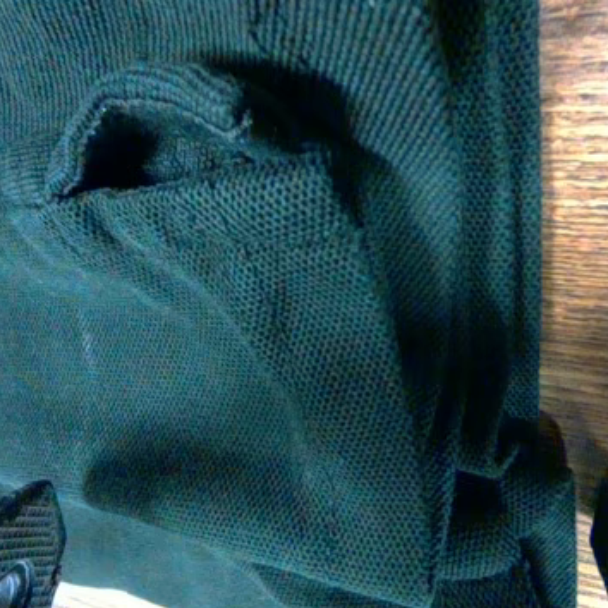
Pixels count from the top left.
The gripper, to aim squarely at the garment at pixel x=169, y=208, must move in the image up.
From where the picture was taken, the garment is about 73 millimetres away.
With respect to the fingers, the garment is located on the left.
